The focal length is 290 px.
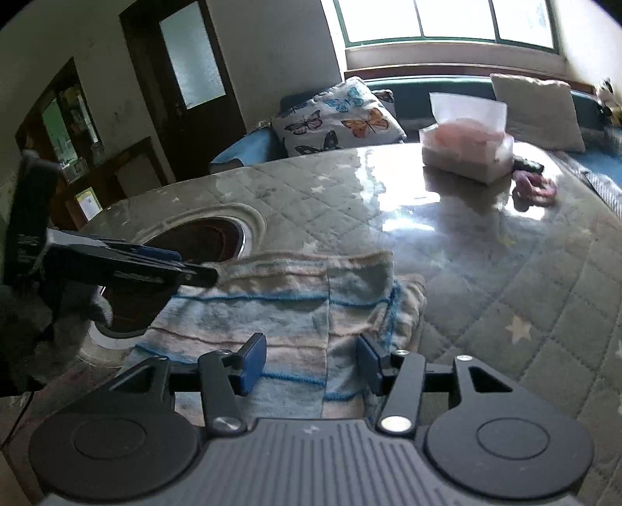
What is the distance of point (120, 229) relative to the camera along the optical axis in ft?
1.767

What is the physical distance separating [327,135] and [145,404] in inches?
59.97

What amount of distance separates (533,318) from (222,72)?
2.297 m

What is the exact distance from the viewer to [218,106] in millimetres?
2047

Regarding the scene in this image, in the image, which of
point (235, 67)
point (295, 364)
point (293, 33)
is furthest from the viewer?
point (235, 67)

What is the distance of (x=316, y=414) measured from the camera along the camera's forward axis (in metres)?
0.137

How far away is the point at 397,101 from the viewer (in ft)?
4.925

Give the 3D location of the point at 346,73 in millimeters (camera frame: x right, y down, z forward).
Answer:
(279, -1473, 1815)

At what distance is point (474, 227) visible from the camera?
26.1cm

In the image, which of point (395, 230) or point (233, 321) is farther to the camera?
point (395, 230)

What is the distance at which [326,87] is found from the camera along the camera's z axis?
1.677 meters

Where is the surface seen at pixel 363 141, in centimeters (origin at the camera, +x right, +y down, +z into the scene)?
(27.5, -65.7, 136.8)

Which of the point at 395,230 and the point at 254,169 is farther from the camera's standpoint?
the point at 254,169

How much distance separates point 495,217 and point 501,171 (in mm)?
110

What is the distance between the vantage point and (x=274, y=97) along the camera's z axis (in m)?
1.783

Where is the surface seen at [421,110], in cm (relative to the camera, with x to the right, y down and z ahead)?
(68.3, -97.2, 148.8)

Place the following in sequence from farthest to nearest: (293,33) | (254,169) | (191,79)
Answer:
(191,79) > (293,33) > (254,169)

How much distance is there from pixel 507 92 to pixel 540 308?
5.832 ft

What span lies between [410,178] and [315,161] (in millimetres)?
205

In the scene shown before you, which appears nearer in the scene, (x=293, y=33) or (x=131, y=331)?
(x=131, y=331)

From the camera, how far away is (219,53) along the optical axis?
1.607 meters

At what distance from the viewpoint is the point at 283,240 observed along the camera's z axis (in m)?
0.324

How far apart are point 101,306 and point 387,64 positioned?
2539mm
